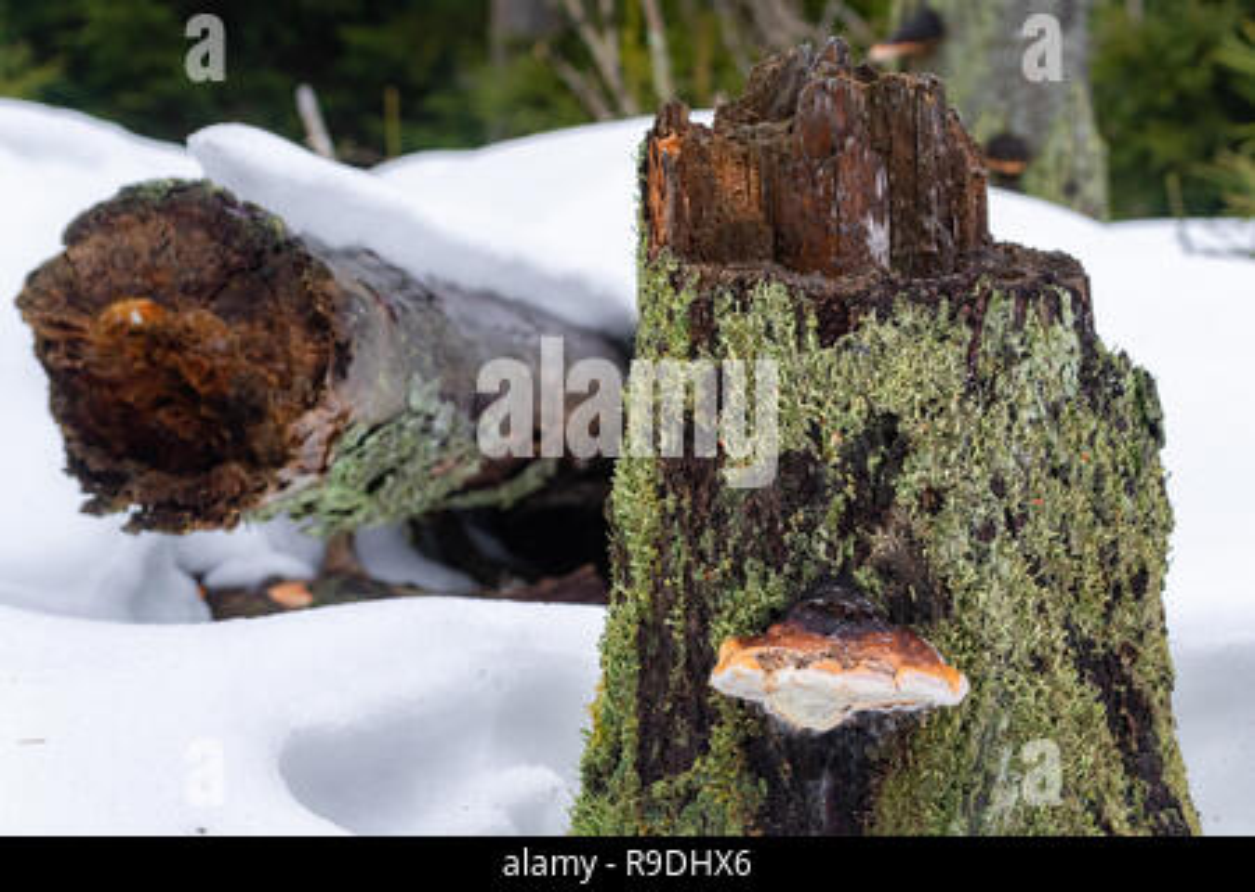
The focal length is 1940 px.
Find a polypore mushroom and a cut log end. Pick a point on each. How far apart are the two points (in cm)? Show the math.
Polypore mushroom: at (835, 664), depth ≈ 97.6 cm
Cut log end: at (182, 355), depth ≈ 140.6 cm
Offset across the image ≈ 46.1 cm
Depth offset = 140.6 - 97.6 = 43.0 cm
Straight-line distance = √(offset across the image² + depth offset²) = √(46.1² + 43.0²) = 63.0 cm
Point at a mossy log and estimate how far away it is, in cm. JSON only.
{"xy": [882, 489], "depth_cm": 106.1}
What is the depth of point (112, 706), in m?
1.21
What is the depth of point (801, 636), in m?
1.00
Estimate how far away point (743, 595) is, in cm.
107.5
